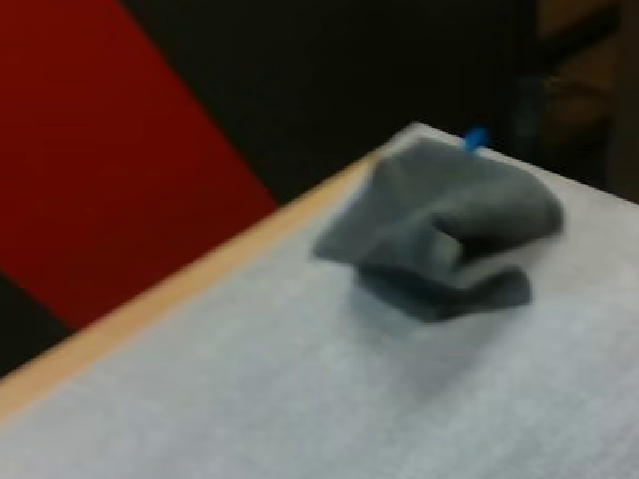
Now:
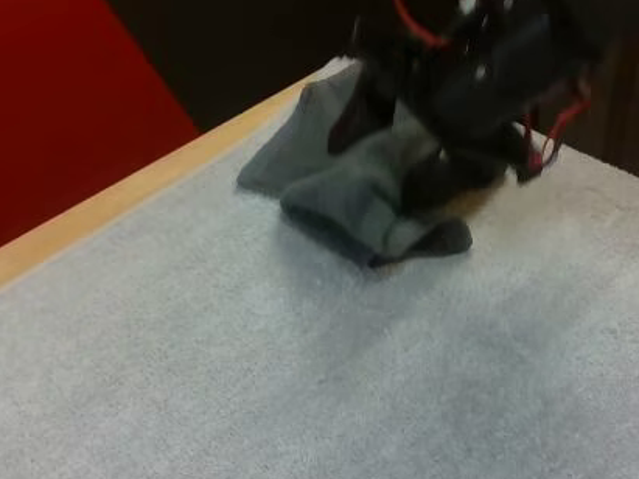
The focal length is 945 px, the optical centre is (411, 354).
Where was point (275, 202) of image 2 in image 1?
[349, 267]
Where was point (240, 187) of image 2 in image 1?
[317, 256]
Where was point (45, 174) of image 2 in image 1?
[141, 257]
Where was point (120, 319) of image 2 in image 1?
[206, 381]
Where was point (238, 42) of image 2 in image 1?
[314, 126]
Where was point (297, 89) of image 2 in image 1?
[370, 165]
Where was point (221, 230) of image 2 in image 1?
[297, 296]
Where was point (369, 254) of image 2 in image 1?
[434, 310]
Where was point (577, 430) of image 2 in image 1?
[638, 467]
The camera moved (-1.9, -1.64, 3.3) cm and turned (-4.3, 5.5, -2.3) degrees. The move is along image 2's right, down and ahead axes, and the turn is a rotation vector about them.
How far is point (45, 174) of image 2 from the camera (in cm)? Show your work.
In image 1: (141, 257)
Lens distortion: small
Without the rotation = (141, 257) rotated by (4.3, -5.5, 2.3) degrees = (42, 167)
Shift in y = 167 - 174 = -7 px, too small to triangulate
Estimated depth ≈ 108.9 cm
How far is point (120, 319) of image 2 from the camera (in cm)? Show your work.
In image 1: (206, 381)
Lens distortion: small
Without the rotation = (206, 381) rotated by (4.3, -5.5, 2.3) degrees = (109, 299)
Shift in y = 299 - 319 = -20 px
Pixels from centre = 299 - 354 = -55 px
Depth = (focal length * move down - pixels from centre * move ahead) / shift = (945 * (-1.64) - (-55) * 3.3) / (-20) = (-1549.8 - (-181.5)) / (-20) = -1368.3 / (-20) = 68.4 cm
